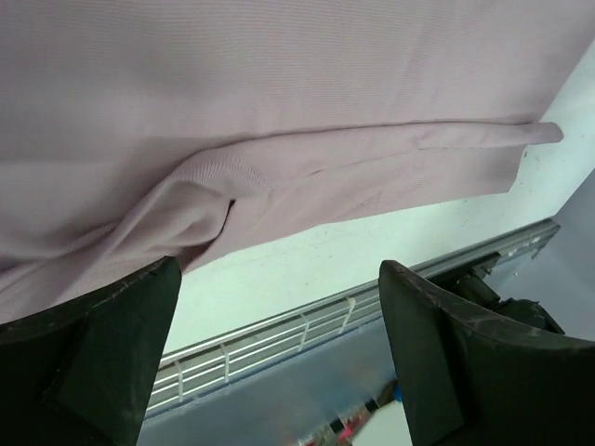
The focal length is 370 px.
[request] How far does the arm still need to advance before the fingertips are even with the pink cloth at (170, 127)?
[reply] Approximately 7.5 centimeters.
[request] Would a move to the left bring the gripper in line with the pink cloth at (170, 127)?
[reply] Yes.
